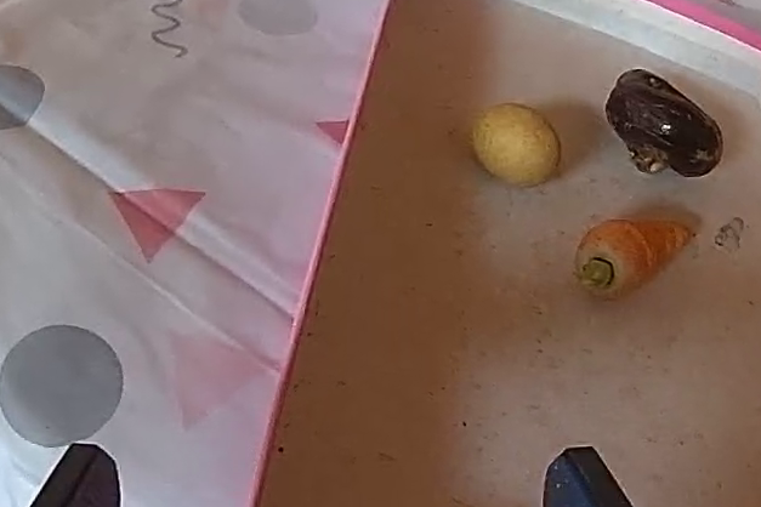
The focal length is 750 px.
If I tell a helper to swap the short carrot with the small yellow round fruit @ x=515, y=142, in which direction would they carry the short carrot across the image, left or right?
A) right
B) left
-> B
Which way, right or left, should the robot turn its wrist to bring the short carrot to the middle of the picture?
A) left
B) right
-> B
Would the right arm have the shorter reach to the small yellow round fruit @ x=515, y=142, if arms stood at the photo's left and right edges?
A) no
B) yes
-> B
